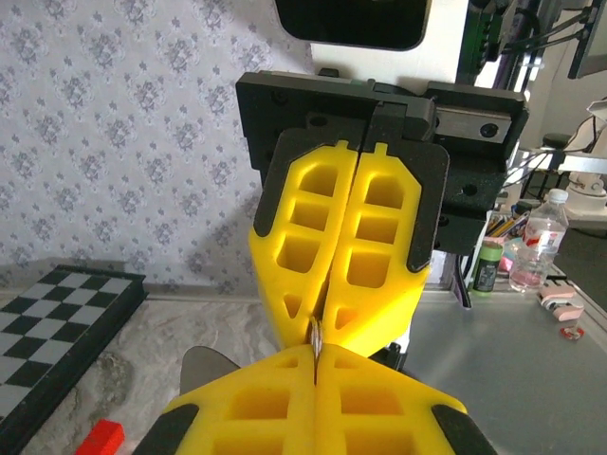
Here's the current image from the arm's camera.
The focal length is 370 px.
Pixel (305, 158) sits 116mm from the camera.
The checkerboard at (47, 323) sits 572mm from the camera.
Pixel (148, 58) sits 586mm from the camera.
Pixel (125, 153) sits 655mm from the camera.
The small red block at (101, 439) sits 430mm from the camera.
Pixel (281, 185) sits 113mm from the camera.
